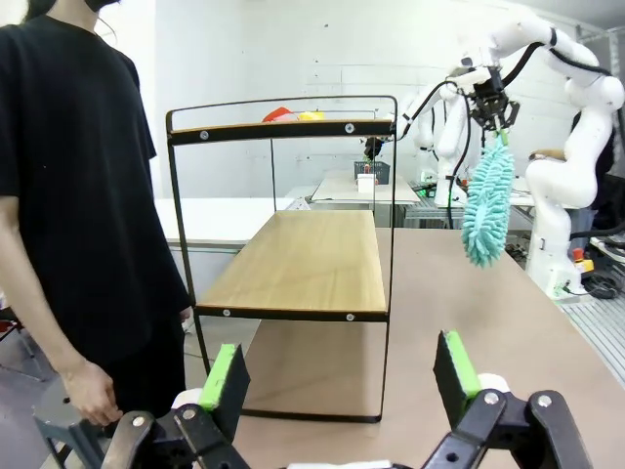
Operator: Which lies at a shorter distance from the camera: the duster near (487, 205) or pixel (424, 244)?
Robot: The duster near (487, 205)
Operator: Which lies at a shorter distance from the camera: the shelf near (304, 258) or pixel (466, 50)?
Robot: The shelf near (304, 258)
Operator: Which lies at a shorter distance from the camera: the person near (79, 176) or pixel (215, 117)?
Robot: The person near (79, 176)
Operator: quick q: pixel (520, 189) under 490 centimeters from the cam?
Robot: Yes
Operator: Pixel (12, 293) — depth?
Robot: Roughly 33.8 centimeters
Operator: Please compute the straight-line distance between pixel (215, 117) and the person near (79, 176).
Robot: Roughly 231.8 centimeters
